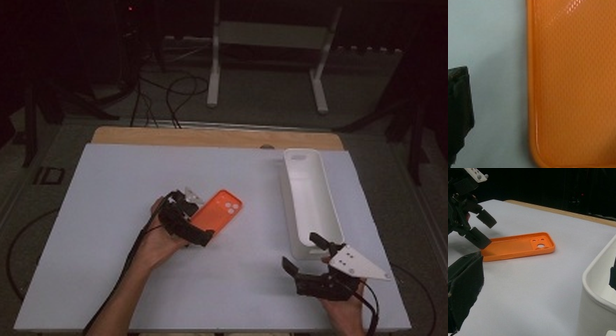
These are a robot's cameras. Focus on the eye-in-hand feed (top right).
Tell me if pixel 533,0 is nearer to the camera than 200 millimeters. Yes.
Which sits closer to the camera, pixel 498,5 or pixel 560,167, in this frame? Pixel 560,167.
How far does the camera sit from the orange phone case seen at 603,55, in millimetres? About 128 millimeters.
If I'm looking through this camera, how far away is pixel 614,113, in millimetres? About 120 millimeters.
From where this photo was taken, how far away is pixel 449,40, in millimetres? About 145 millimeters.
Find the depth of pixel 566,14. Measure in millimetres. About 136 millimeters.
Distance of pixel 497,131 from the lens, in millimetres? About 127 millimeters.
